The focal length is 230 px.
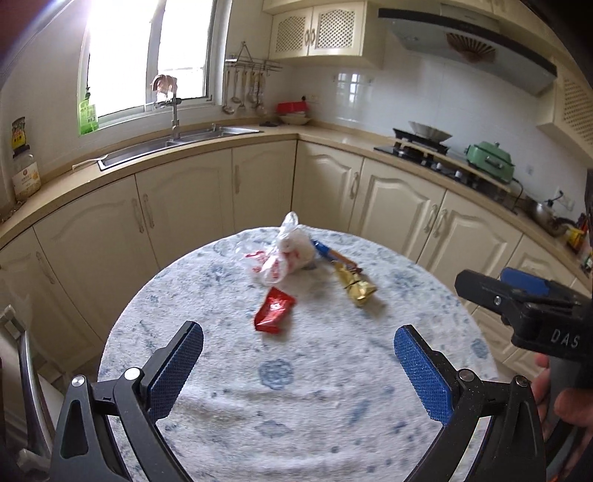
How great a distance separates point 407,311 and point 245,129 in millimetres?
1252

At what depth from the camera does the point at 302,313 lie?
30.9cm

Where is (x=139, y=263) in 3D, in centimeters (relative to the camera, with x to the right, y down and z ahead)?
(-67.1, 1.4, 81.8)

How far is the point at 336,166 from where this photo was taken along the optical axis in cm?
116.3

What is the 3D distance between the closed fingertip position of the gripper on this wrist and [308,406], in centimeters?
14.1

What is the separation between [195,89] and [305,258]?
1.586 meters

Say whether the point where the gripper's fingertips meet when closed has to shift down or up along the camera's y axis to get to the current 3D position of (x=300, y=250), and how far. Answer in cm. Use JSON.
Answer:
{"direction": "up", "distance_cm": 5.1}

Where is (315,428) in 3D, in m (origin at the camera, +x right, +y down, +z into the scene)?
(0.018, 0.169, 0.189)

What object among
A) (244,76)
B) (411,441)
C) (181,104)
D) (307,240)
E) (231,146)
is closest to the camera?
(411,441)

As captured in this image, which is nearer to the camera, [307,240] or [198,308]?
[198,308]

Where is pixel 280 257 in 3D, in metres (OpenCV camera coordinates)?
(-0.028, -0.004, 0.376)

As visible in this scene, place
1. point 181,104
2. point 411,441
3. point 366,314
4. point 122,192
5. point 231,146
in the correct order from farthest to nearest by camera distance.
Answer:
point 181,104
point 231,146
point 122,192
point 366,314
point 411,441

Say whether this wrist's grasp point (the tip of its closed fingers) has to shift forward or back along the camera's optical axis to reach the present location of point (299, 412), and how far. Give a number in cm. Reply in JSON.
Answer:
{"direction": "forward", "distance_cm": 7.2}

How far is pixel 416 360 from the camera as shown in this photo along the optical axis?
3.35 inches

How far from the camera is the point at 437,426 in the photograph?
180 mm

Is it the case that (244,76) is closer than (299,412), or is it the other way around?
(299,412)

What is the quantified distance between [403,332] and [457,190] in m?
1.029

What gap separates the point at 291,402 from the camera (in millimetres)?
210

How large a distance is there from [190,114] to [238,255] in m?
1.311

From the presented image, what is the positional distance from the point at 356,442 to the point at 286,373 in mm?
111

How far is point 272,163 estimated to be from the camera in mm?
1169

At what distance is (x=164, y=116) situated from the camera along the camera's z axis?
992 mm

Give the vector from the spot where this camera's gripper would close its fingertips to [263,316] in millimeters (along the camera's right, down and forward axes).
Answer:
(-45, 39, 165)

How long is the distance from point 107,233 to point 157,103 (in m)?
0.880

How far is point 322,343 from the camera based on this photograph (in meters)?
0.273

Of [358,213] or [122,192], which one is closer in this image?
[122,192]

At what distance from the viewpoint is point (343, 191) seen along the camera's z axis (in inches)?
47.76
